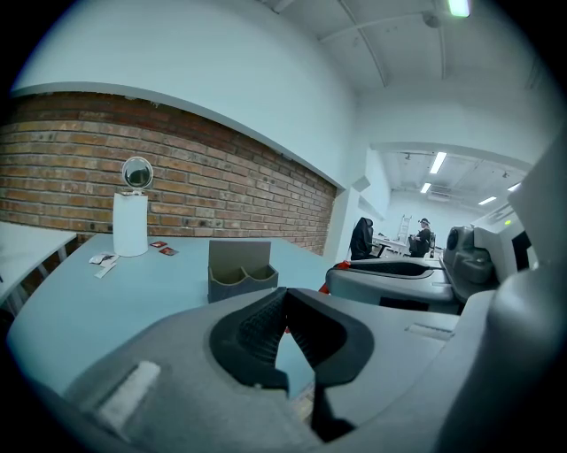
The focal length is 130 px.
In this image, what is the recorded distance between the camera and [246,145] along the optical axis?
29.61 inches

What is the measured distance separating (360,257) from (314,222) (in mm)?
1309

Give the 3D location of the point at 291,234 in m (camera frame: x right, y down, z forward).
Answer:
(0.064, 0.090, 1.220)

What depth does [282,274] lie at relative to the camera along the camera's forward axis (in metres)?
0.493

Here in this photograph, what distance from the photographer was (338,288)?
0.098m

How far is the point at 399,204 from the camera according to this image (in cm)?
461.9

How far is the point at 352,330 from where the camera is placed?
45 millimetres

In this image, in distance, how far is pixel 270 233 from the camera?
104.9 cm

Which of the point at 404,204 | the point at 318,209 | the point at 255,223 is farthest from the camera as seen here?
the point at 404,204

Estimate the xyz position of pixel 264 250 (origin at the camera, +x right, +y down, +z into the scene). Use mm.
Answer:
(-50, 65, 333)

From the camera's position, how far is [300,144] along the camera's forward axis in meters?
0.897

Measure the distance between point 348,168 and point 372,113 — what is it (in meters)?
0.943

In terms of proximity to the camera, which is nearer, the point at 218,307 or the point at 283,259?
the point at 218,307

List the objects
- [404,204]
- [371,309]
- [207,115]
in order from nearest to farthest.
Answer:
[371,309] → [207,115] → [404,204]

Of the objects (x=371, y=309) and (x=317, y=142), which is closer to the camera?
(x=371, y=309)

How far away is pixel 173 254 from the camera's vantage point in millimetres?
423

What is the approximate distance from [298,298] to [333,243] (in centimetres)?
168.1

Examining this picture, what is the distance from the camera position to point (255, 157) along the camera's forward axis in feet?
2.681

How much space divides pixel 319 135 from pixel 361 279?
4.174 feet

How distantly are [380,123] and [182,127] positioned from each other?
2106 millimetres

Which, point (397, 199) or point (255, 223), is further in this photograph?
point (397, 199)

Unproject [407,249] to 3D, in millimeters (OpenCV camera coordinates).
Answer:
(4883, 991, 4164)

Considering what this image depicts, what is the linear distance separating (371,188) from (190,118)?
303.3 cm
